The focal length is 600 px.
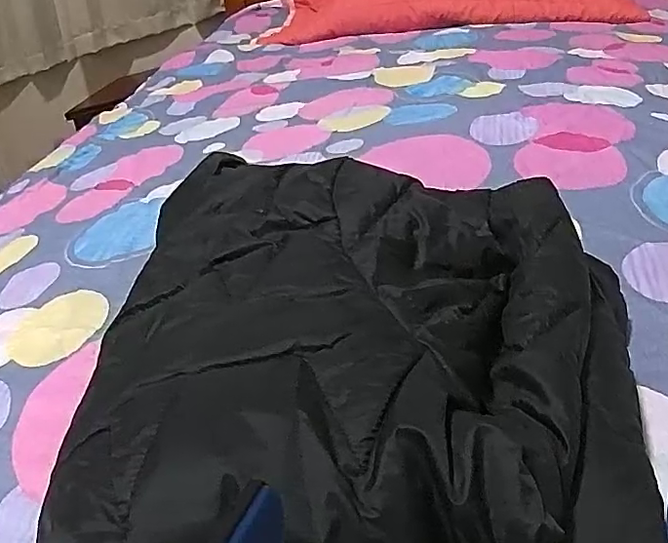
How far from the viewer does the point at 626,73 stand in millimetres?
828

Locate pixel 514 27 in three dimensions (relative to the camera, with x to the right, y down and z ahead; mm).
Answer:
(374, -555, 1228)

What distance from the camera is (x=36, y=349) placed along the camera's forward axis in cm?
47.0

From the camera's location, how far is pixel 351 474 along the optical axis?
18.3cm

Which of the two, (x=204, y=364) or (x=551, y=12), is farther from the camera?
(x=551, y=12)

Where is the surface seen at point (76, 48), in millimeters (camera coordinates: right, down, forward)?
(-997, -832, 2004)

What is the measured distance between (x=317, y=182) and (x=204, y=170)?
130mm

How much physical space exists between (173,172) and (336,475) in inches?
26.07

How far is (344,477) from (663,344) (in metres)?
0.255

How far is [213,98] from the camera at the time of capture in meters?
1.085

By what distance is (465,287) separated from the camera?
271mm

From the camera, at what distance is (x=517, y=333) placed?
0.258m

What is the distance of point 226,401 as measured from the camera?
8.34 inches

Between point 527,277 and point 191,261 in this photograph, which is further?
point 191,261

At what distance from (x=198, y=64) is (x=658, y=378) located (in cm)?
139.2

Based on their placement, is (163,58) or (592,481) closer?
(592,481)

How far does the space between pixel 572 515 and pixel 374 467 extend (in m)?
0.082

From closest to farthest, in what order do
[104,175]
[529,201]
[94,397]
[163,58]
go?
[94,397], [529,201], [104,175], [163,58]

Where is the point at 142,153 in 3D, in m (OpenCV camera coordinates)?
(-0.297, -0.181, 0.879)

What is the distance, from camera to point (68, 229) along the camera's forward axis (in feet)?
2.250

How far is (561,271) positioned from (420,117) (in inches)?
20.53

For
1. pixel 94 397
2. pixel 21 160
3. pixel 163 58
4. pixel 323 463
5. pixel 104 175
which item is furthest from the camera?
pixel 21 160

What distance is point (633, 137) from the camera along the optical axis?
0.605 metres
